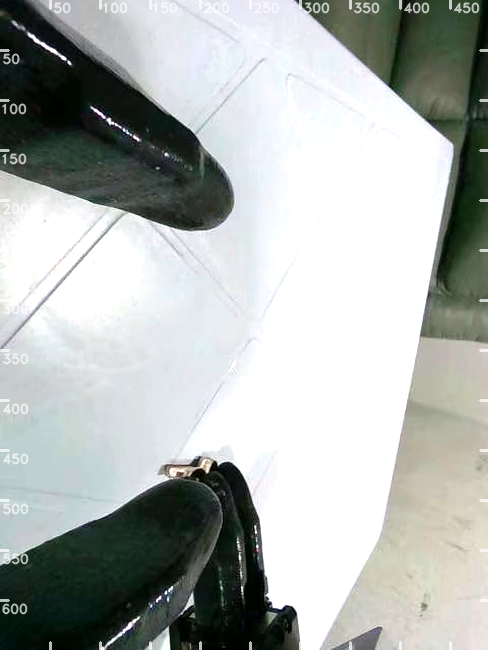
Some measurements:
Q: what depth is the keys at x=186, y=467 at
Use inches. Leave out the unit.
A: 8.5
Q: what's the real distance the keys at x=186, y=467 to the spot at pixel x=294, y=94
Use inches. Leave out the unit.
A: 8.4
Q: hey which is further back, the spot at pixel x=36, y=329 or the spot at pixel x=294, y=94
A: spot at pixel x=294, y=94
